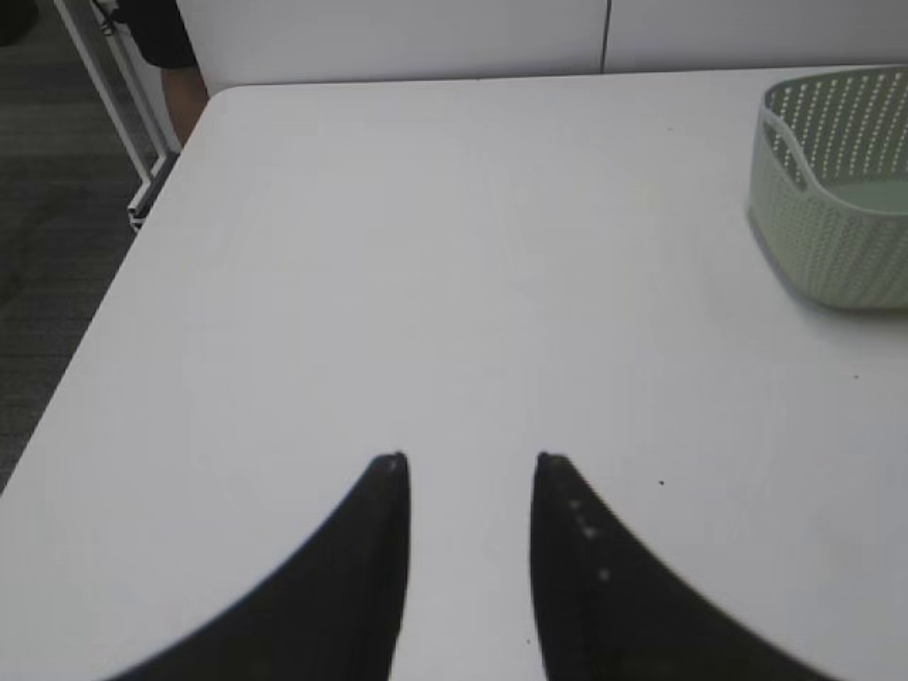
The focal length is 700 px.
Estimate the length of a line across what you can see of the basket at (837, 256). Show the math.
True size ≈ 16.1 cm
Edge pixels: (827, 73), (827, 307)
Size in pixels = 307 − 73 = 234 px
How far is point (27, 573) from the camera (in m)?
0.37
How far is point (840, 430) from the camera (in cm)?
38.6
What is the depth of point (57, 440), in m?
0.42
